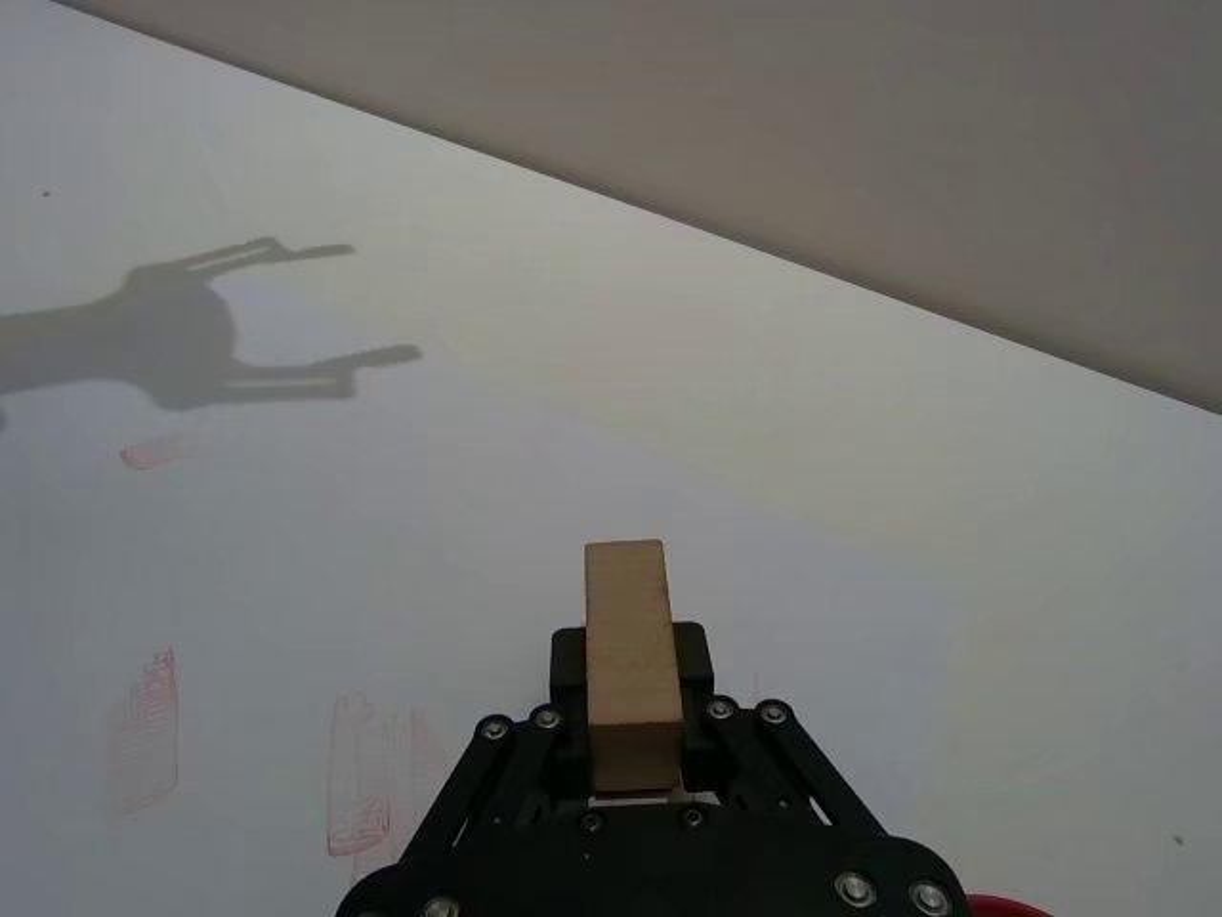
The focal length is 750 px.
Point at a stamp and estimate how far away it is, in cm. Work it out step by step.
Position in the image: (631, 591)
Edge pixels: (586, 670), (679, 668)
Size in pixels = sqrt((679 - 586)**2 + (670 - 668)**2) = 93 px
Physical size ~ 1.9 cm
Distance from the camera = focal length * physical size / size in pixels = 750 * 1.9 / 93 = 15.3 cm
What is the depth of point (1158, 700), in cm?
20.0
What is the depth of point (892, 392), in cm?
29.1
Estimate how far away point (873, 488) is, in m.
0.249
